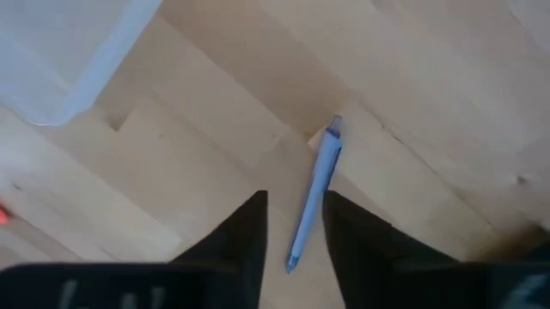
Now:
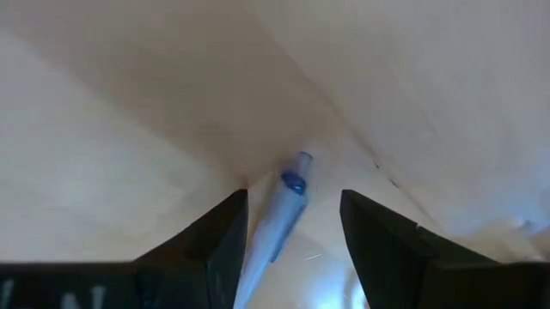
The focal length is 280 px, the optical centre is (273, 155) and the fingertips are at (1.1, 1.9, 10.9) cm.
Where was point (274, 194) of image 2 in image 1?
[322, 143]
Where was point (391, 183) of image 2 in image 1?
[395, 138]
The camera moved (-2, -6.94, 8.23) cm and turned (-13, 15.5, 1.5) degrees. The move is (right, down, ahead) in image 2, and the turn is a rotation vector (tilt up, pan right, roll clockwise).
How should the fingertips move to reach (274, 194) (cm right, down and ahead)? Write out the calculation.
Same point in image 1: (322, 143)
Lens distortion: small
Corrected for the turn = (322, 143) rotated by (13, -15.5, -1.5) degrees = (245, 77)
Parallax in y = 77 - 194 = -117 px
Pixels from centre = 77 - 155 = -78 px
Depth = (focal length * move down - pixels from centre * move ahead) / parallax = (280 * (-6.94) - (-78) * 8.23) / (-117) = (-1943.2 - (-641.94)) / (-117) = -1301.26 / (-117) = 11.1 cm
Right of the camera = (x - centre x) * depth / focal length = (274 - 273) * 11.1 / 280 = 0.0 cm
Down from the camera = (y - centre y) * depth / focal length = (194 - 155) * 11.1 / 280 = 1.5 cm
Offset = (right, down, depth) - fingertips = (0.0, 1.5, 11.1) - (1.1, 1.9, 10.9) = (-1.1, -0.4, 0.2) cm
Is that point where the fingertips would close? yes
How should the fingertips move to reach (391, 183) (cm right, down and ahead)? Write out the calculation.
Same point in image 1: (395, 138)
Lens distortion: small
Corrected for the turn = (395, 138) rotated by (13, -15.5, -1.5) degrees = (314, 74)
Parallax in y = 74 - 183 = -109 px
Pixels from centre = 74 - 155 = -81 px
Depth = (focal length * move down - pixels from centre * move ahead) / parallax = (280 * (-6.94) - (-81) * 8.23) / (-109) = (-1943.2 - (-666.63)) / (-109) = -1276.57 / (-109) = 11.7 cm
Right of the camera = (x - centre x) * depth / focal length = (391 - 273) * 11.7 / 280 = 4.9 cm
Down from the camera = (y - centre y) * depth / focal length = (183 - 155) * 11.7 / 280 = 1.2 cm
Offset = (right, down, depth) - fingertips = (4.9, 1.2, 11.7) - (1.1, 1.9, 10.9) = (3.8, -0.7, 0.8) cm
Is that point where the fingertips would close? maybe
